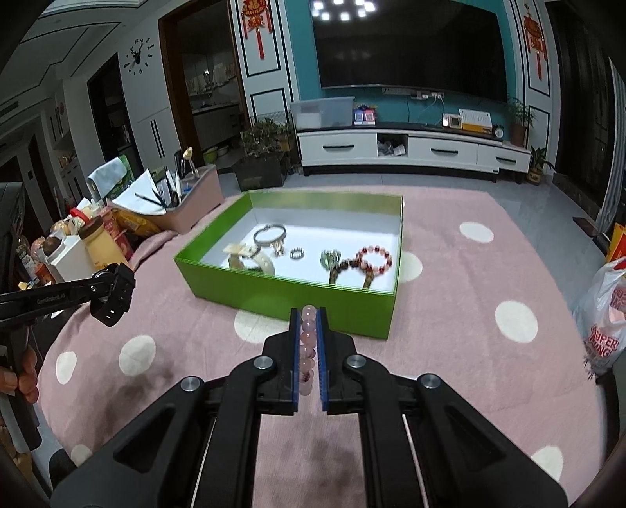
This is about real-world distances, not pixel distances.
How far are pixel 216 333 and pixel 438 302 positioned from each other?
0.903ft

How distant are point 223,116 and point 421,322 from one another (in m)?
3.770

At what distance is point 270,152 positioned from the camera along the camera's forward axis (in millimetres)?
1858

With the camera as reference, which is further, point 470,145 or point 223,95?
point 223,95

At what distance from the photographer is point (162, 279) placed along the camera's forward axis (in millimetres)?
369

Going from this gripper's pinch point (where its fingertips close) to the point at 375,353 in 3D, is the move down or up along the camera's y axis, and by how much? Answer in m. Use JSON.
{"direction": "down", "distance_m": 0.066}

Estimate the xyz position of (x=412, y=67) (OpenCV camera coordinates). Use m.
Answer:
(0.817, -1.482, 1.359)

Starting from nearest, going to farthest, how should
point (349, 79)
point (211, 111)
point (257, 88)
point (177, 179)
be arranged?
point (177, 179) < point (349, 79) < point (257, 88) < point (211, 111)

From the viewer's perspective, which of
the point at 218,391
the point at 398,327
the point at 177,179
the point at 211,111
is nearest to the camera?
the point at 218,391

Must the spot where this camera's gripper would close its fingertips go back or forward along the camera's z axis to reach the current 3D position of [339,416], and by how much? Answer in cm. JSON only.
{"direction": "forward", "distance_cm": 5.0}

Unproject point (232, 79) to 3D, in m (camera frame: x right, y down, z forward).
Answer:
(-1.250, -2.840, 3.031)

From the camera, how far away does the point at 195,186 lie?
495mm

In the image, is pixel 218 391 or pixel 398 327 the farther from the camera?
pixel 398 327

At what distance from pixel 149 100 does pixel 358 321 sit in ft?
10.203

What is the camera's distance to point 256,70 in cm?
162.7

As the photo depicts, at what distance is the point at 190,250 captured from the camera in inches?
12.30

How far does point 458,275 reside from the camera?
0.290 meters

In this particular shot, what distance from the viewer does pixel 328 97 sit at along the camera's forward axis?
1723 mm

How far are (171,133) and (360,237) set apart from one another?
2.732m

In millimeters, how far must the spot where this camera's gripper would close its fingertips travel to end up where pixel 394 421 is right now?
85

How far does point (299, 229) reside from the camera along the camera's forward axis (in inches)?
17.01

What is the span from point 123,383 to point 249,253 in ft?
0.829

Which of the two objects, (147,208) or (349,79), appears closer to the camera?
(147,208)

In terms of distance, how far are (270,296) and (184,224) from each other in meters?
0.352

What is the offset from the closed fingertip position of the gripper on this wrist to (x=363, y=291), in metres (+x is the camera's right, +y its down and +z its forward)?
(0.045, -0.004, 0.071)

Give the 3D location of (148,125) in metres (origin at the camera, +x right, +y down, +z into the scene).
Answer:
(-1.925, -1.532, 2.094)

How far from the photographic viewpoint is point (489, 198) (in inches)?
17.67
